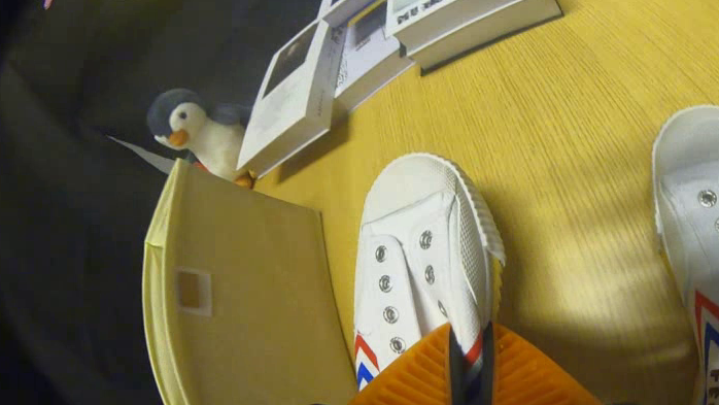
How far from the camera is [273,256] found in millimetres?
305

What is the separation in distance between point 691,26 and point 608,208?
20.1 cm

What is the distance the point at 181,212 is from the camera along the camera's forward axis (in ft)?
0.823

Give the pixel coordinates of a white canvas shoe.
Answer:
(421, 255)

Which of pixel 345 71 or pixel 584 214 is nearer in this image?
pixel 584 214

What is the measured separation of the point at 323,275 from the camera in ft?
1.115

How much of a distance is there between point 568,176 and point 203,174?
0.298 metres

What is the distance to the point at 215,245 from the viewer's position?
262 mm

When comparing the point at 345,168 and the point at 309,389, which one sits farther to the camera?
the point at 345,168

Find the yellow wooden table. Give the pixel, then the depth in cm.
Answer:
[586,111], 19.6 cm

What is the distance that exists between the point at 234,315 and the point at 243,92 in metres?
0.758

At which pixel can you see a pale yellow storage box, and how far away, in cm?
(236, 307), 24.7 cm

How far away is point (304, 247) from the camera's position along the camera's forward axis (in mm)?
340

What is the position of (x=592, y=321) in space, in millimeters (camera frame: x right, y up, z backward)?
(136, -88, -159)

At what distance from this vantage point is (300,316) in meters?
0.288

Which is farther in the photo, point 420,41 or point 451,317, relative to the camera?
point 420,41

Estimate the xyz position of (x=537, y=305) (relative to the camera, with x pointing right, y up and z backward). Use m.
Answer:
(0.112, -0.080, -0.191)

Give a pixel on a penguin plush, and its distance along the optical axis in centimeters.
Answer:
[200, 131], 48.1 centimeters

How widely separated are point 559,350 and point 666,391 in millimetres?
82

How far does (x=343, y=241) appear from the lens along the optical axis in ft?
1.165

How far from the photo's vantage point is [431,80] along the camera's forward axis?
1.086 feet
